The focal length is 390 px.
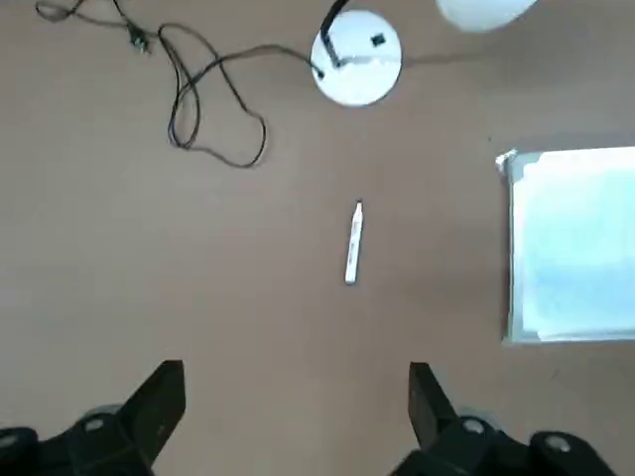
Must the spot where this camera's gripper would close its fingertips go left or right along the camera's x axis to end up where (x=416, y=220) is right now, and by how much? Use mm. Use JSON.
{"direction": "right", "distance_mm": 164}

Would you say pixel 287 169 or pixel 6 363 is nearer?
pixel 287 169

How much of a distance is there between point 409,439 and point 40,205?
757 mm

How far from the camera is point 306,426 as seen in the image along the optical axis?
0.663 m

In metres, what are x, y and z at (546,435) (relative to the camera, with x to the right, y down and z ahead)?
(0.055, 0.047, 0.093)

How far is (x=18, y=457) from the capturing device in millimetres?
89

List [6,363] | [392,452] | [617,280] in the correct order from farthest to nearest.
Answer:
[6,363], [392,452], [617,280]

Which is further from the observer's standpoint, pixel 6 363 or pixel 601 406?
pixel 6 363

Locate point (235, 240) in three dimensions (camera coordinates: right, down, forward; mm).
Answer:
(-140, -5, 645)

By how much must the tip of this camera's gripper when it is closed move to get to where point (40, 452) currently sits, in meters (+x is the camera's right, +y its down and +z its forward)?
(-0.061, 0.001, -0.062)

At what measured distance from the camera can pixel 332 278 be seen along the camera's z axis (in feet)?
2.091

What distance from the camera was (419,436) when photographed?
0.121 metres

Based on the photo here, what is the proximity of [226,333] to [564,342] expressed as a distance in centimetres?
55.6

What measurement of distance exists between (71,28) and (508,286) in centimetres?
83.5

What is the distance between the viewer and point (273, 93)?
0.619 m

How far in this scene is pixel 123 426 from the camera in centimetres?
10.2

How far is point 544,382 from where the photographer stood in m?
0.624

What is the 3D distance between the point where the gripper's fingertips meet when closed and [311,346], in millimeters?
509

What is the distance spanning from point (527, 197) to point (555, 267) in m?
0.118

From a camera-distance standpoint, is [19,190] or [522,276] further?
[19,190]

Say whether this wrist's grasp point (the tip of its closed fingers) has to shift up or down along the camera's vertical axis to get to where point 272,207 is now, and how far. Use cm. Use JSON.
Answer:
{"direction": "up", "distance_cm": 11.0}

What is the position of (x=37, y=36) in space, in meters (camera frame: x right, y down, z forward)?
(-0.474, -0.349, 0.643)

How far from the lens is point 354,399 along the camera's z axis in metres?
0.652

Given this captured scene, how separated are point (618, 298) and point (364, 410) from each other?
0.441m

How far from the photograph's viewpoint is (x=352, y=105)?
610mm

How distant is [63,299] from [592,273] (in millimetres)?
888

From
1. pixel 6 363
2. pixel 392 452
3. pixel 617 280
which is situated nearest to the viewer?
pixel 617 280
